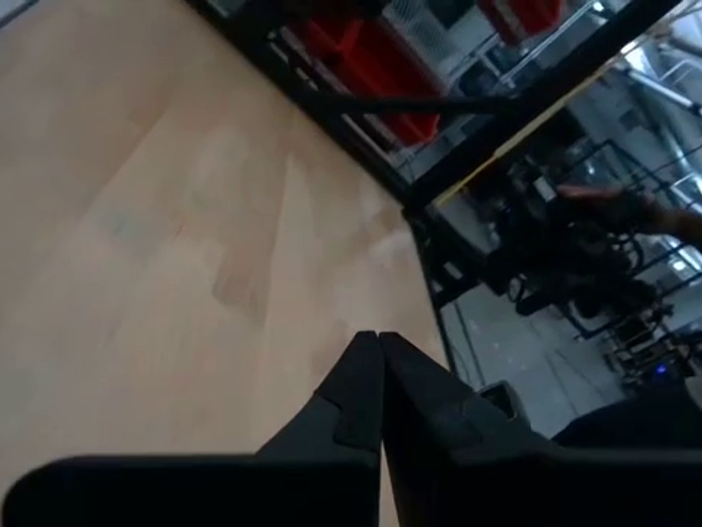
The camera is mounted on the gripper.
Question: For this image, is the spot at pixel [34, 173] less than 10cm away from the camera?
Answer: no

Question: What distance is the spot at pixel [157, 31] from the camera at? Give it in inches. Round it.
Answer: about 17in

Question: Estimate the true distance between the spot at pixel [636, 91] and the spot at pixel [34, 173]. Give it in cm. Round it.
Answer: about 430cm

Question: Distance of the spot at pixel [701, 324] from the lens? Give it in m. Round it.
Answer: about 4.03m

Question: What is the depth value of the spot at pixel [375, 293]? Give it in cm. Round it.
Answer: about 46cm

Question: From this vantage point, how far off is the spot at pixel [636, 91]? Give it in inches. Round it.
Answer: about 143in

